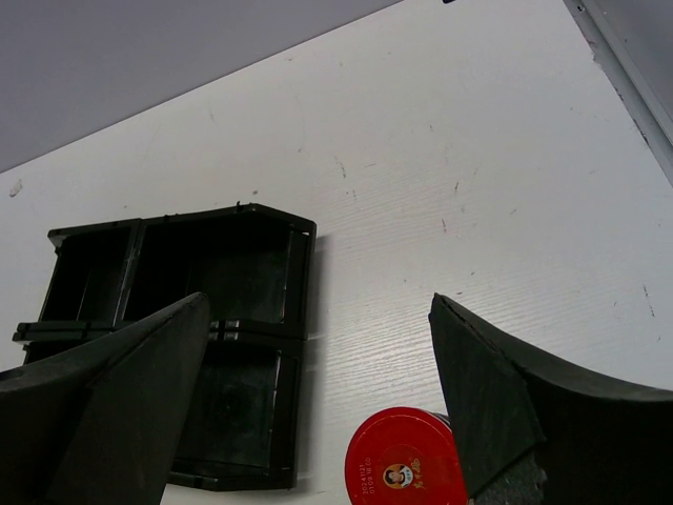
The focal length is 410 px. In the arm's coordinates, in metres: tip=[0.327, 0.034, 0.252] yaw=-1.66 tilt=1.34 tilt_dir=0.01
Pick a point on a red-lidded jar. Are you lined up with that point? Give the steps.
Red-lidded jar: pixel (405, 469)
Spot straight below the gripper: (427, 387)
Gap right in the image ≈ 0.006 m, ignoring height (the point only appears left of the landing spot because of the viewpoint)
Gap up in the image ≈ -0.058 m
Image right, in the arm's axes = (cos(yaw), sin(yaw)) = (cos(-1.66), sin(-1.66)) = (-0.089, -0.996)
Image up, in the arm's axes = (-sin(yaw), cos(yaw)) = (0.996, -0.089)
Move = gap right × image right + gap up × image up = 0.006 × (-0.089, -0.996) + (-0.058) × (0.996, -0.089) = (-0.058, -0.001) m
Goal = tip + move = (0.327, 0.034) + (-0.058, -0.001) = (0.269, 0.033) m
Length of the move = √((-0.058)² + (-0.001)²) = 0.058 m
Lined up (within 0.02 m)? 0.058 ≥ 0.02, so no
